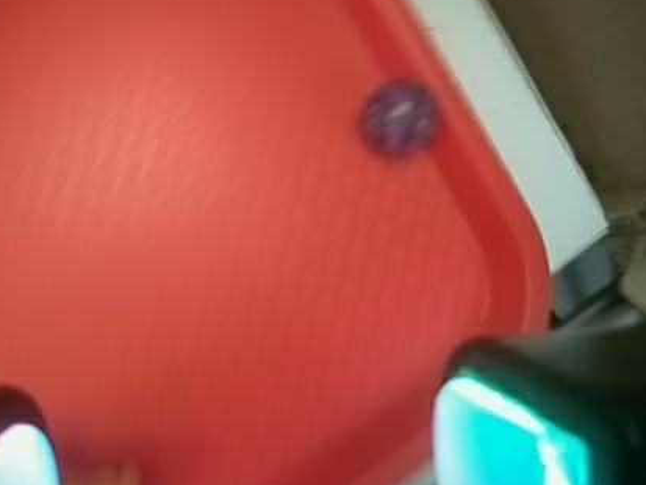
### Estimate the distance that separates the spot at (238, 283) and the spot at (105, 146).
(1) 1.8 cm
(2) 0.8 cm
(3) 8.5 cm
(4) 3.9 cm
3

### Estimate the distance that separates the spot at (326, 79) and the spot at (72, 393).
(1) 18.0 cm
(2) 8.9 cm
1

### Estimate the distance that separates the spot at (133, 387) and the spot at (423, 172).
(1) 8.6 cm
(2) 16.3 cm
2

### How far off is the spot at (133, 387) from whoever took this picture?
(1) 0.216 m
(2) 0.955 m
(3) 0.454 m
1

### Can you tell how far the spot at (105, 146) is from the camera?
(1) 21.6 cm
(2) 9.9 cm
1

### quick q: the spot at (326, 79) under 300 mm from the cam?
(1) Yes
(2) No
1

